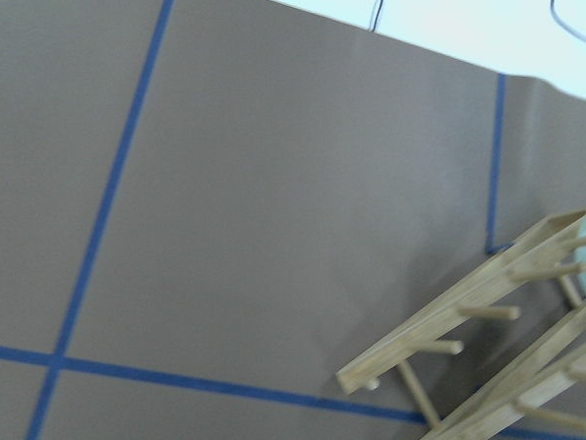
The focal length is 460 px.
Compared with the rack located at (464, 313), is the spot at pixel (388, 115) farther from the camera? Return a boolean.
true

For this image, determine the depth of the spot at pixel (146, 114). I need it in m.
0.449 m

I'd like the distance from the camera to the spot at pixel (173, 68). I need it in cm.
46.5 cm

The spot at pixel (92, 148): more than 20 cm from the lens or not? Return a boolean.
true

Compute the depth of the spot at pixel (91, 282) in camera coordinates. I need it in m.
0.407 m

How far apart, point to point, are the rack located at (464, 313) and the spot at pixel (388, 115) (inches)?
9.0 in

